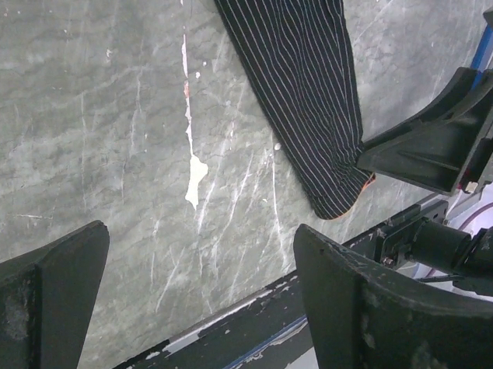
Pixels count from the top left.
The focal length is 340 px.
Still short of the striped cloth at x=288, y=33 after the jaws advance 7 centimeters straight ahead? Reply YES or NO.
YES
Is the striped cloth within 2.7 centimeters of the gripper's line of approach? Reply YES or NO.
NO
